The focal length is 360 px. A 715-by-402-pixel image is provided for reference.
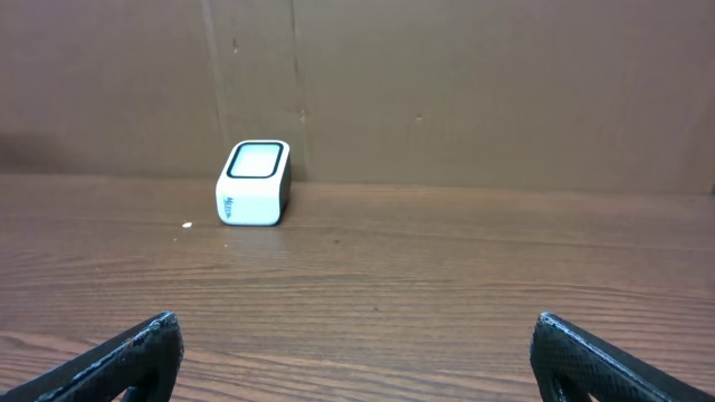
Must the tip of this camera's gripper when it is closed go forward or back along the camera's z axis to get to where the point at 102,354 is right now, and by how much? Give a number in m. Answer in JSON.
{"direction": "back", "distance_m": 0.026}

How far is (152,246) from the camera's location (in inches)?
18.53

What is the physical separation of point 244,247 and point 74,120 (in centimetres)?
48.4

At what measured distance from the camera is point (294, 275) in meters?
0.410

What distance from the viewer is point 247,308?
1.191 ft

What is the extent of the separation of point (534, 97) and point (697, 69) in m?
0.212

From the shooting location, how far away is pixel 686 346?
307mm

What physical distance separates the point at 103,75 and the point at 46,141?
208mm

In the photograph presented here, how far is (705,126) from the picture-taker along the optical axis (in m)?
0.529

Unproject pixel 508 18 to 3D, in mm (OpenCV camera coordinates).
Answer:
(218, -256, 507)

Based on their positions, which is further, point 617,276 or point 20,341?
point 617,276

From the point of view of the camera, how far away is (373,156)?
0.622 metres

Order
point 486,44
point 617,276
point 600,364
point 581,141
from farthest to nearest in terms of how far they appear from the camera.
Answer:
point 581,141 → point 486,44 → point 617,276 → point 600,364

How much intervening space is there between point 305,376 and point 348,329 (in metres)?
0.060

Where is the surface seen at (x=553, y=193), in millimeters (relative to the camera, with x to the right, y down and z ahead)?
(324, -10, 586)

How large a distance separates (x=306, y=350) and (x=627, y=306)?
0.313 meters

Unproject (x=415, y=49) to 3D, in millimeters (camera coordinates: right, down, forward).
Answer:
(91, -225, 542)

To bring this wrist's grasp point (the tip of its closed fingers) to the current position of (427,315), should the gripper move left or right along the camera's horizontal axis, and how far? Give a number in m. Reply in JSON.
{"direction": "right", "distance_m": 0.071}

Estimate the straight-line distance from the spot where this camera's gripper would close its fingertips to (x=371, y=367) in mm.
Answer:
228

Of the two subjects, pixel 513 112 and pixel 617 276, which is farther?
pixel 513 112

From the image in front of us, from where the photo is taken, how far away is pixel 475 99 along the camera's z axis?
559 mm

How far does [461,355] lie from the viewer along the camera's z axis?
0.305 m

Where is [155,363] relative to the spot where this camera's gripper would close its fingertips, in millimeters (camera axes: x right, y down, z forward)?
(-46, 3, -11)

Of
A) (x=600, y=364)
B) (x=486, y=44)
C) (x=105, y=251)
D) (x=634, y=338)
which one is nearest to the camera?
(x=600, y=364)

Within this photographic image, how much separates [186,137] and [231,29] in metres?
0.213

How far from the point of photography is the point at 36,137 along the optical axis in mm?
702

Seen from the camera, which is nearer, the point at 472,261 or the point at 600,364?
the point at 600,364
